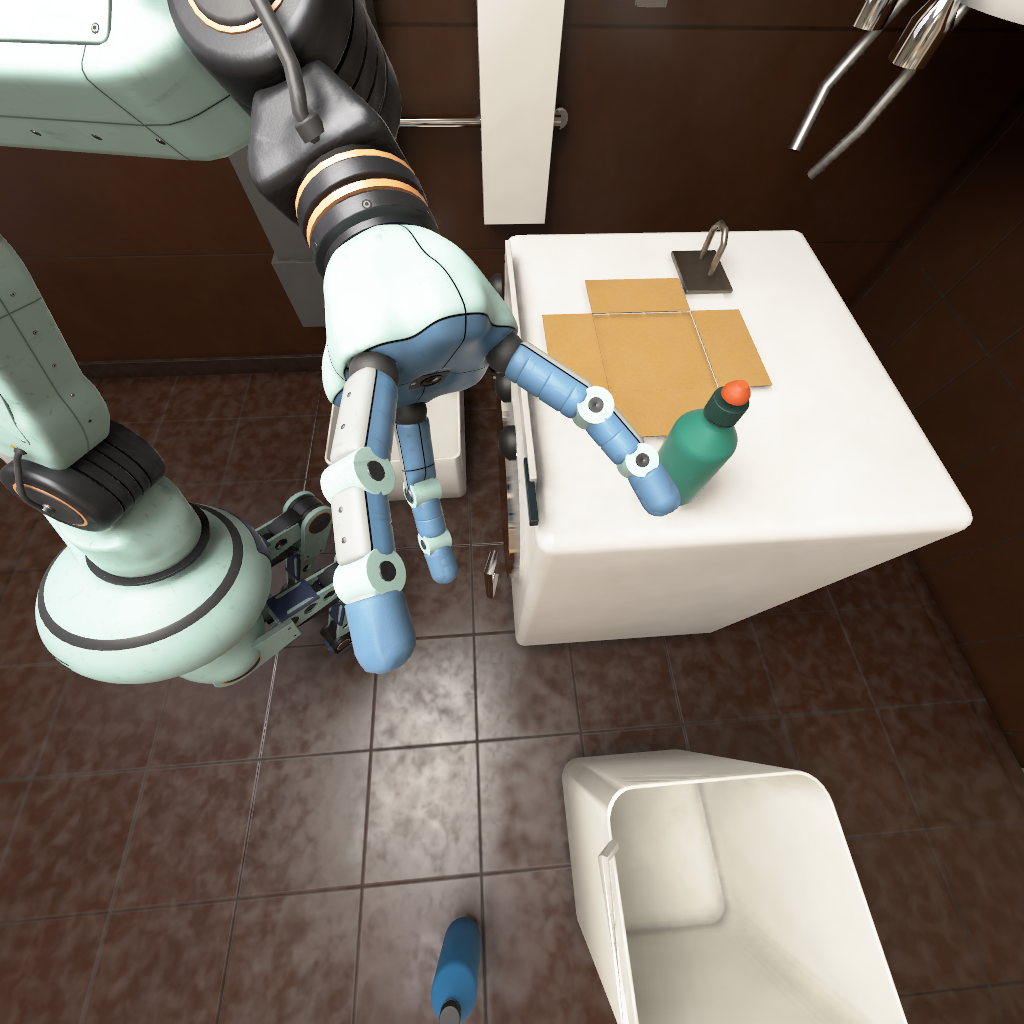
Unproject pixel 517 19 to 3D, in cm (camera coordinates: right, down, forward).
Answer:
(1.2, -103.5, 88.8)

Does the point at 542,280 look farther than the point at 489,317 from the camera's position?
Yes

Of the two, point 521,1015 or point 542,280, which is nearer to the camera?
point 542,280

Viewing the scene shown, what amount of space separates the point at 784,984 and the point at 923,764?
31.61 inches

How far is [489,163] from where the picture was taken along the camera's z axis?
111.4 centimetres

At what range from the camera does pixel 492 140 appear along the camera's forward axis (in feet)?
3.511

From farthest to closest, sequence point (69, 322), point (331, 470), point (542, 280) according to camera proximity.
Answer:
point (69, 322) → point (542, 280) → point (331, 470)

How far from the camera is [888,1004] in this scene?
1.996ft

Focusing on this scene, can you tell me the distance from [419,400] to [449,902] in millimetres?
1324

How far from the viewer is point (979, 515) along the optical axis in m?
1.280

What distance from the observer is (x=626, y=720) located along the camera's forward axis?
1.239 meters

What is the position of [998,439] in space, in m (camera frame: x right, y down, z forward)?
(1.408, -0.210, 1.222)

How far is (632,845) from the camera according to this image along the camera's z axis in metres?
1.103

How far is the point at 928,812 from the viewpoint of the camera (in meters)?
1.158

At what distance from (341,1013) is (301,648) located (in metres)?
0.838

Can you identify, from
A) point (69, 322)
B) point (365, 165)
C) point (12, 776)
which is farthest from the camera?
point (69, 322)

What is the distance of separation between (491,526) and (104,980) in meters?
1.444

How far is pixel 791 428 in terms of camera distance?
25.90 inches

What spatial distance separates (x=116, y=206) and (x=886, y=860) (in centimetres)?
277.5

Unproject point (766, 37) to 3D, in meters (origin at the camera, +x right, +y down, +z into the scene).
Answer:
(0.600, -1.119, 0.996)

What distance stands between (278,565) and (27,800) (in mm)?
824

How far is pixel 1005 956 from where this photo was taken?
1032 mm

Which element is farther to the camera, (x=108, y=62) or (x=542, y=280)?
(x=542, y=280)
